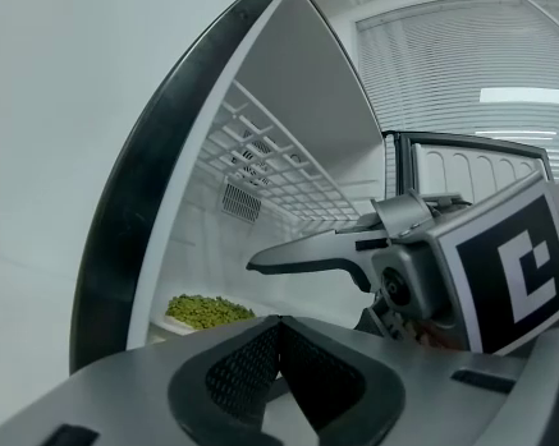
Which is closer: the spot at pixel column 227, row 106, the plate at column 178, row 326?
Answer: The plate at column 178, row 326 is in front.
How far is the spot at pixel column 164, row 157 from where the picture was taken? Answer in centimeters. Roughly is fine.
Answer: About 7 cm from the camera.
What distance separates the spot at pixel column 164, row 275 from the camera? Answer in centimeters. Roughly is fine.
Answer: Close to 25 cm.
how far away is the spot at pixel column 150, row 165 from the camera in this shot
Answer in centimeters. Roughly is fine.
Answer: Its depth is about 6 cm.
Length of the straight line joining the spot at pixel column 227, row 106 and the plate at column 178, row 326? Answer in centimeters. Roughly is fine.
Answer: Around 19 cm.
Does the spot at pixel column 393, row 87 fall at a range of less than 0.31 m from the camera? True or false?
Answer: False.
